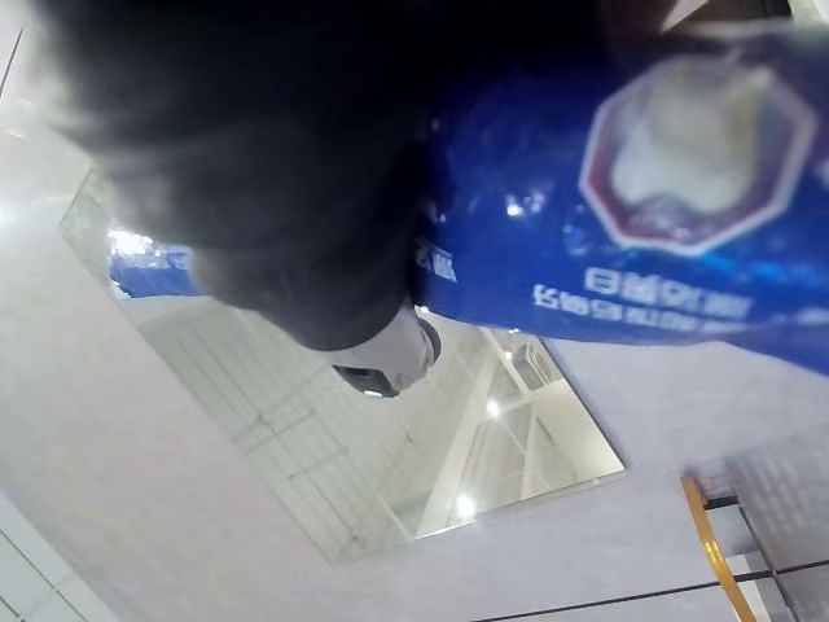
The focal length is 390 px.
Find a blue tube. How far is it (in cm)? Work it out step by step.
Pixel: (648, 258)
Edge pixels: (621, 60), (621, 342)
Size in pixels = 342 - 60 = 282 px
Physical size ~ 4.2 cm
Depth = focal length * physical size / size in pixels = 390 * 4.2 / 282 = 5.8 cm
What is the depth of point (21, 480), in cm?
109.0
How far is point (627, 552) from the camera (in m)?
0.537
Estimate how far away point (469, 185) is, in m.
0.066
